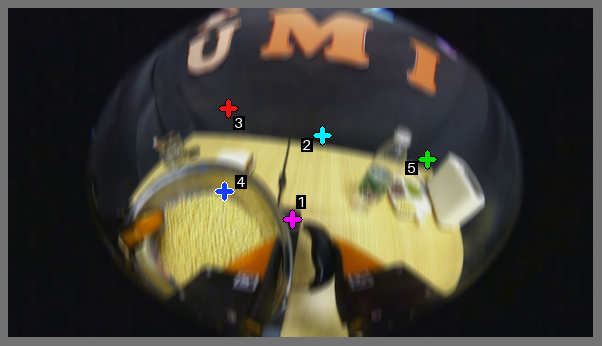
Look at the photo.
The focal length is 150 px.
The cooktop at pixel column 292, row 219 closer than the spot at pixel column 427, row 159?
Yes
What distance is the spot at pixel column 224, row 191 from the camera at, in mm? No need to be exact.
199 millimeters or so.
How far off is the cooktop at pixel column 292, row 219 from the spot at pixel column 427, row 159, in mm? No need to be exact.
Somewhere around 692 millimeters.
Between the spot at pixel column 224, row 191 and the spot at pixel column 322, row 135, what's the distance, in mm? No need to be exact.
Approximately 420 millimeters.
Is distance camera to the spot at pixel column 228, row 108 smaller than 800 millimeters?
Yes
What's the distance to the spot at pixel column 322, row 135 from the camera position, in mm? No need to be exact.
Estimated at 516 millimeters.
